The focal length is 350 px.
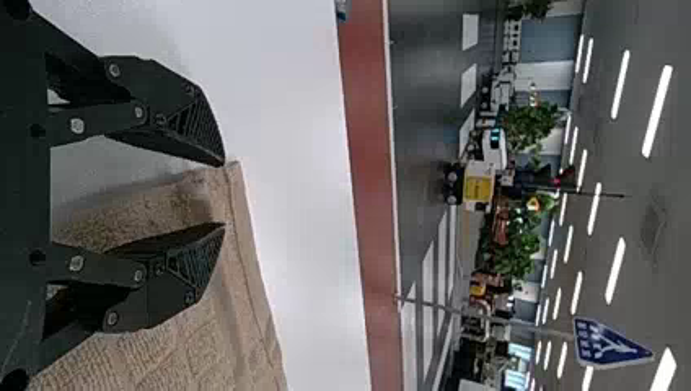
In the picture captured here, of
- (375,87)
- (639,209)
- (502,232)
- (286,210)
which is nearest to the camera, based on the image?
(286,210)

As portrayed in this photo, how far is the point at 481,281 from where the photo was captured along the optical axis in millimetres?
9040

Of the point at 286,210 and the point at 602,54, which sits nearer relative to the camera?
the point at 286,210

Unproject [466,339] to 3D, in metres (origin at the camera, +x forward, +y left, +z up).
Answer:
(8.731, -3.014, -3.626)

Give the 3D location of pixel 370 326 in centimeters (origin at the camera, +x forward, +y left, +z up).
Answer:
(302.5, -21.6, -114.0)

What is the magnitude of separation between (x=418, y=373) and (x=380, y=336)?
2130 millimetres

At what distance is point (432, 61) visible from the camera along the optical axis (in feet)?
13.45

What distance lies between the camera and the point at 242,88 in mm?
230

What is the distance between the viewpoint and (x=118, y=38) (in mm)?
159

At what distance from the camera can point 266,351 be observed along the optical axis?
27.0 cm

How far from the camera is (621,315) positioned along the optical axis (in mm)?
5458

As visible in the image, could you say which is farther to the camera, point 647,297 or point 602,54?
point 602,54

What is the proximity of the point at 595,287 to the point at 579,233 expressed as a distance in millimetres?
2307

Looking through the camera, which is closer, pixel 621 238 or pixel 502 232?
pixel 621 238

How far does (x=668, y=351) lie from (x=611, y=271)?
94.53 inches

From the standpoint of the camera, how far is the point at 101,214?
15.6 cm

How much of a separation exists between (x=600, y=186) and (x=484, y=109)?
10.013 feet

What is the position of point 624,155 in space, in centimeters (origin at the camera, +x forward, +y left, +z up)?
(612.5, -489.8, 67.5)

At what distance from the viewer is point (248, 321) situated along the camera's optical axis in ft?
0.82

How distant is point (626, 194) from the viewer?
19.197ft

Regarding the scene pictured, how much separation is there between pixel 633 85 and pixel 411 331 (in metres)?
5.86

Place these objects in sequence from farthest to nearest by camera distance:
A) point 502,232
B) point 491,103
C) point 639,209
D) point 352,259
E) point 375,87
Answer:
point 502,232, point 491,103, point 639,209, point 375,87, point 352,259

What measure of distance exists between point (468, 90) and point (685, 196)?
3.79 meters
